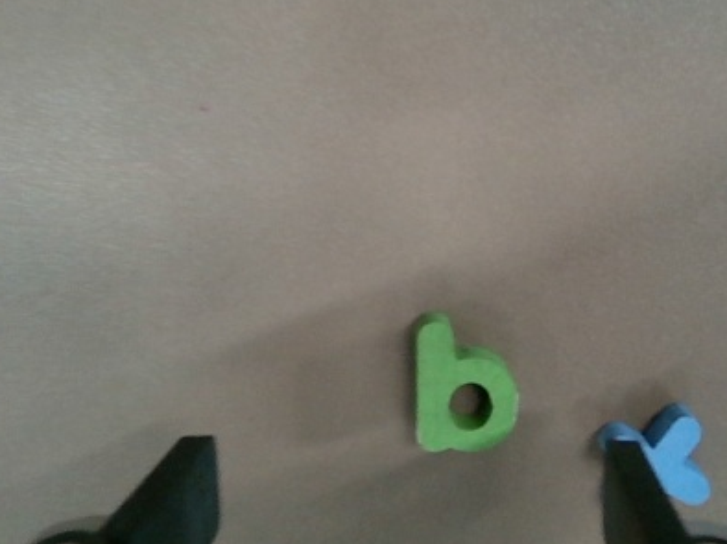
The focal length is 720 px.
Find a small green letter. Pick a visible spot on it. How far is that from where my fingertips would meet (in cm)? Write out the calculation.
Where the fingertips would meet: at (409, 484), depth ≈ 16.4 cm
Small green letter: at (445, 367), depth ≈ 16.6 cm
Ahead = object depth − fingertip depth = 16.6 − 16.4 = 0.2 cm
Right of the fingertips ≈ 0.8 cm
Down from the fingertips ≈ -2.7 cm
Straight-line distance = √(ahead² + right² + down²) = √(0.2² + 0.8² + (-2.7)²) = 2.8 cm
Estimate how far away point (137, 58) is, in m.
0.157
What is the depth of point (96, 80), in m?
0.157
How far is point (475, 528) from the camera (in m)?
0.182
